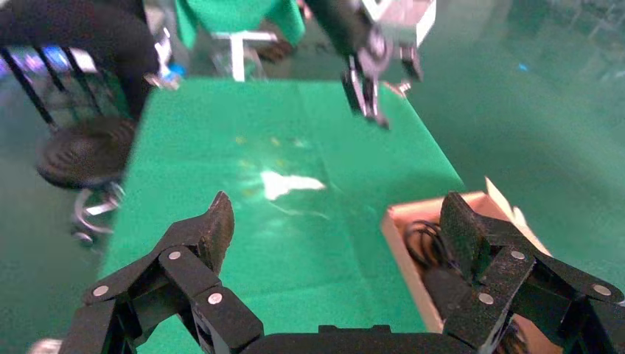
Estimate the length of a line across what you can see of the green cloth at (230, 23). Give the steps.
Real size ≈ 59.5 cm
Opposite edges: (178, 23), (303, 23)
Apparent size = 303 − 178 = 125 px
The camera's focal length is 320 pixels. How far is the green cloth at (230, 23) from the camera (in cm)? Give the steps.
Distance from the camera = focal length × real size / apparent size = 320 × 59.5 / 125 = 152.3 cm
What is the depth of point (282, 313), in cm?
39.6
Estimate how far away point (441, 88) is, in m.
2.339
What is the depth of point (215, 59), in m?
2.309
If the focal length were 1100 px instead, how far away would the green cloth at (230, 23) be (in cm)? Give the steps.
Distance from the camera = focal length × real size / apparent size = 1100 × 59.5 / 125 = 523.6 cm
